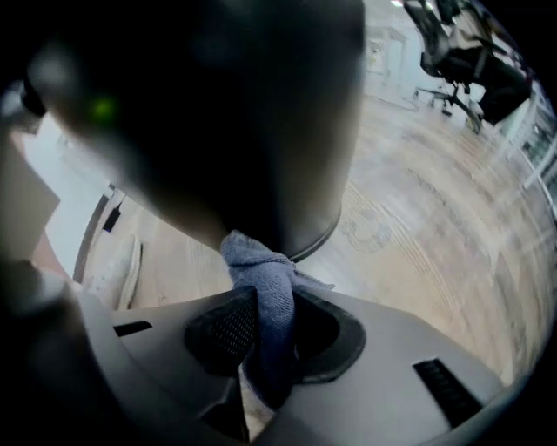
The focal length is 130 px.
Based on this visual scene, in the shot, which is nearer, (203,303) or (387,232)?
(203,303)

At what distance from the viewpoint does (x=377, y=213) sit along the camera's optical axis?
0.160 meters

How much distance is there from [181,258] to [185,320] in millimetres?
205

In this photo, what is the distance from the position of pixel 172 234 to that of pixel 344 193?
33.5 centimetres

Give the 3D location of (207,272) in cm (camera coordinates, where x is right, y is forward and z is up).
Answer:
(-10.4, 18.0, -7.8)

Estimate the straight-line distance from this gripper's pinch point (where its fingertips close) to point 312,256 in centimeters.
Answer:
7.1

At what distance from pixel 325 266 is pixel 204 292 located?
0.171m

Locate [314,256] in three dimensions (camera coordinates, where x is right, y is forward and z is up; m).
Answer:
(0.047, 0.154, -0.044)

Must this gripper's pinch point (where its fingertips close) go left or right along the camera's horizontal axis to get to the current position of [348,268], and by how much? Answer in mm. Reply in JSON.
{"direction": "right", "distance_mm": 91}

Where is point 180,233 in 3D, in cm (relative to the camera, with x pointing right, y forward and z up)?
(-19.3, 23.2, -2.6)

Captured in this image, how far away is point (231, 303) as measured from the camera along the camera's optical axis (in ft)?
0.225

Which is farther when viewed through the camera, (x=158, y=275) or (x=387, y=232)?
(x=158, y=275)

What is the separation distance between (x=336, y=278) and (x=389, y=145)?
12.99 inches

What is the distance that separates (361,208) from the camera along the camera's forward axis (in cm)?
17.0

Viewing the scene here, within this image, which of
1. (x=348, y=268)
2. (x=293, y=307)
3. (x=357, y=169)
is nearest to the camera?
(x=293, y=307)

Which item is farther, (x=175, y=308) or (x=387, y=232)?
(x=387, y=232)

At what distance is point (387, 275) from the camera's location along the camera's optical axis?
0.395 ft

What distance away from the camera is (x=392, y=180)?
18.0cm

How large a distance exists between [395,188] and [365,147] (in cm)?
12.6

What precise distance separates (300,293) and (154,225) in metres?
0.388

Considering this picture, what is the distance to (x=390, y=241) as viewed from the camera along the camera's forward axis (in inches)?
5.41

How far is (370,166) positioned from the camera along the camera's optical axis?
20.6cm

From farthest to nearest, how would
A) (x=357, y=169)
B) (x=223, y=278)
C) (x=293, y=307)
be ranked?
(x=357, y=169) > (x=223, y=278) > (x=293, y=307)

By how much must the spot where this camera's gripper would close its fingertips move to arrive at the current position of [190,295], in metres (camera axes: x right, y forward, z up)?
(-0.125, 0.058, -0.062)

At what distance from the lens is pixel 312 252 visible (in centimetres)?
15.6

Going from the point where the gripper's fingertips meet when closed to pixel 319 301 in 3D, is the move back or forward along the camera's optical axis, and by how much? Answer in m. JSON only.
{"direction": "back", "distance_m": 0.035}

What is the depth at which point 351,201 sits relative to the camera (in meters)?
0.179
